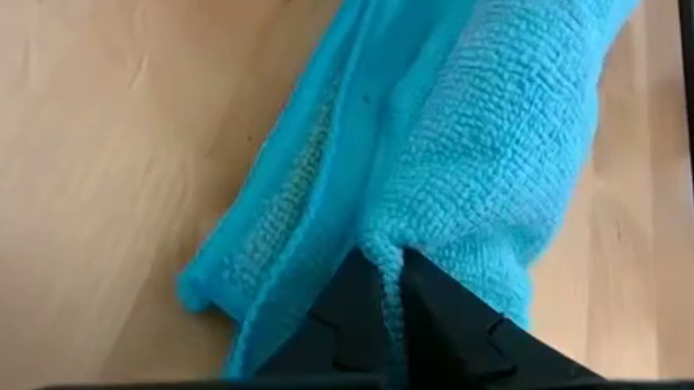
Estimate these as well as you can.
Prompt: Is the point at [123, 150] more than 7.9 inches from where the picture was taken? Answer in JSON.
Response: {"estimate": false}

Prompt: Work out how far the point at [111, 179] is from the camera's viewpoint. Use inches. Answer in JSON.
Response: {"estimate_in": 3.7}

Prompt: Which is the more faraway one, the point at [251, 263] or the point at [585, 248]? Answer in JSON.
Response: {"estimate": "point at [585, 248]"}

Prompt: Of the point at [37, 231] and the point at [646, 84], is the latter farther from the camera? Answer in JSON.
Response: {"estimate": true}

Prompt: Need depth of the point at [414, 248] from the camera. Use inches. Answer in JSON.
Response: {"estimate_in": 4.0}

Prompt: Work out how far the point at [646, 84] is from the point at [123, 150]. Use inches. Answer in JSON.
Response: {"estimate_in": 10.0}

